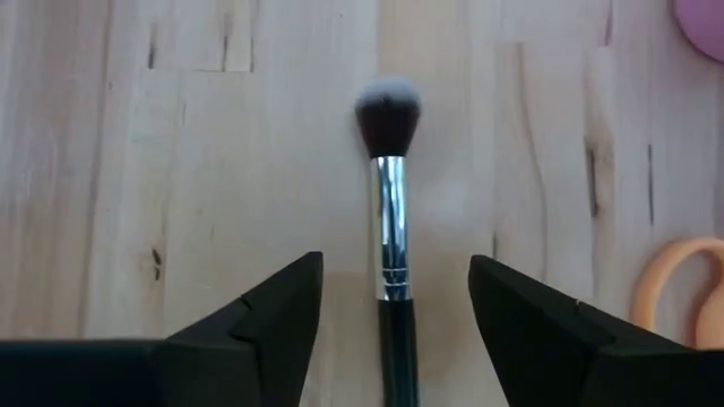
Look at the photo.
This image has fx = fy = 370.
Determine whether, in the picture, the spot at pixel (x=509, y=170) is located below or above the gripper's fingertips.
In the picture, the spot at pixel (x=509, y=170) is above the gripper's fingertips.
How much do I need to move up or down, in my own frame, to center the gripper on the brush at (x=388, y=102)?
4.4 centimetres up in the tool frame.
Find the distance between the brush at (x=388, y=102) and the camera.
Its depth is about 12.6 centimetres.
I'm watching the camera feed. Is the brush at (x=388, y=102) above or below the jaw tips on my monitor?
The brush at (x=388, y=102) appears above the jaw tips in the frame.
